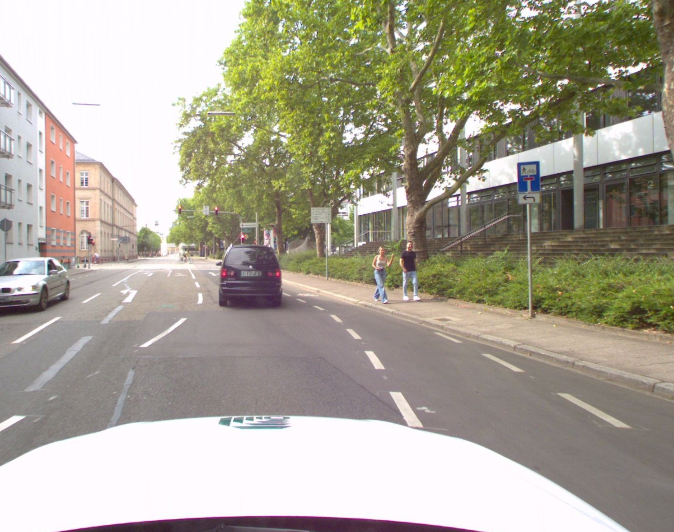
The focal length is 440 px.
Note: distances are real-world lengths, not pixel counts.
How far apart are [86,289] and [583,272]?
16594mm

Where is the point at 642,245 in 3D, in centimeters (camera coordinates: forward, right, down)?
(1656, 954, -70)

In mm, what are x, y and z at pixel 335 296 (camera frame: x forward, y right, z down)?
(15599, -230, 1037)

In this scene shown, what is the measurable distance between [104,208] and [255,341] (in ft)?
202

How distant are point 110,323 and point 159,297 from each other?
5.37 meters

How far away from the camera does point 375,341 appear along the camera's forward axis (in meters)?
7.78

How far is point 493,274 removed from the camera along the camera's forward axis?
12771mm

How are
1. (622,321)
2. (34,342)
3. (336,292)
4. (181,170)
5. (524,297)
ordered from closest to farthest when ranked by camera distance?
(34,342), (622,321), (524,297), (336,292), (181,170)

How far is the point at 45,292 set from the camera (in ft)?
34.4

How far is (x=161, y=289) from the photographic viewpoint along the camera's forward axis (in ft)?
54.2

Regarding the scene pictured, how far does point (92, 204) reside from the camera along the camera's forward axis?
53220 mm

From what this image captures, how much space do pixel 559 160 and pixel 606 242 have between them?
10089 millimetres

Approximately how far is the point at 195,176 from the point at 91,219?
3354 centimetres

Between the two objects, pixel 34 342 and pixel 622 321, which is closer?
pixel 34 342

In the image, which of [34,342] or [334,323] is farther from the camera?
[334,323]

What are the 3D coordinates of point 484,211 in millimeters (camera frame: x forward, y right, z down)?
(32387, 9513, -3721)

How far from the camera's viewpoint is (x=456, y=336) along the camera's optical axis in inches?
342

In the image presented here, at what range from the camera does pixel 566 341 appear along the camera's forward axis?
7.96 m

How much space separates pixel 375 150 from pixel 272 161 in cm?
1877

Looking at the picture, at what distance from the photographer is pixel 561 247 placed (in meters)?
19.2

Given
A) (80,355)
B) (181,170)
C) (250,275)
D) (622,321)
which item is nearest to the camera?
(80,355)

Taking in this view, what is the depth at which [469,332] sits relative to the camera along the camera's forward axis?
29.4 feet

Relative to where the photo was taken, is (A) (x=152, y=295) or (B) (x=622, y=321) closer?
(B) (x=622, y=321)
